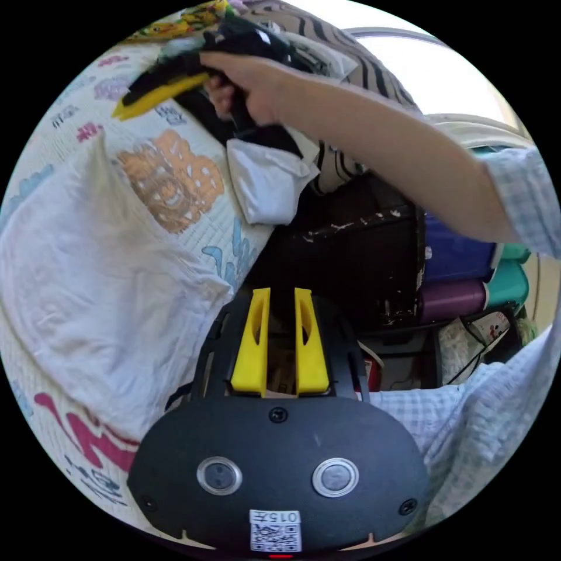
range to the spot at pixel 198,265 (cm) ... 25.7
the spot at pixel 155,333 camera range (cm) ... 18.0
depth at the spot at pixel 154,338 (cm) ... 17.8
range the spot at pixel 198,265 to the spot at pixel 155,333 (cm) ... 13.0
